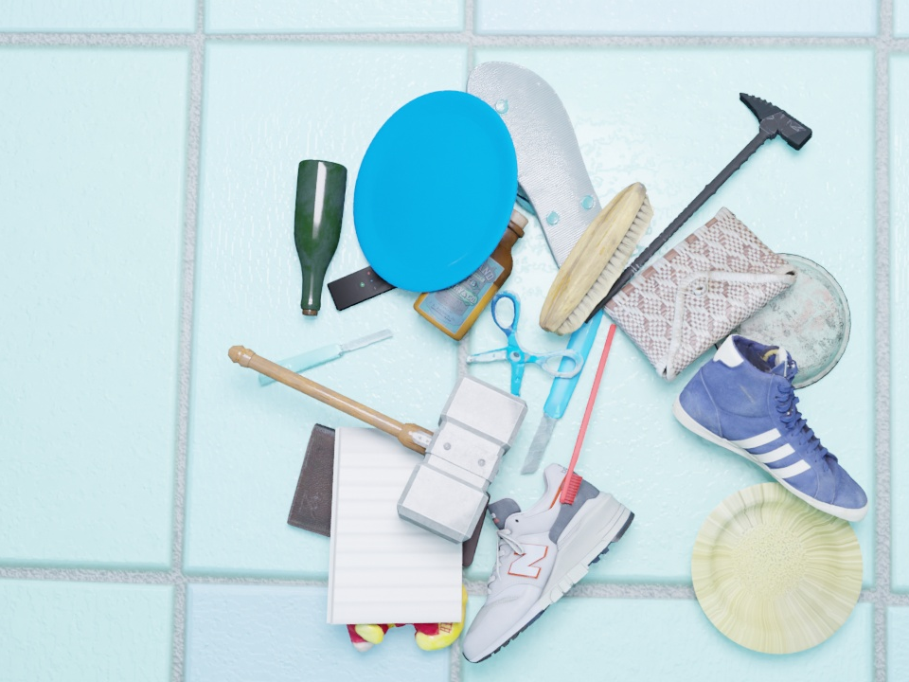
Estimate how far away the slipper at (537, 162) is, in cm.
98.8
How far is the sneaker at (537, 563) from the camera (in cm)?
95.8
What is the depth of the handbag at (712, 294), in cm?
95.0
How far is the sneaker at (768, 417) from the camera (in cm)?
92.3
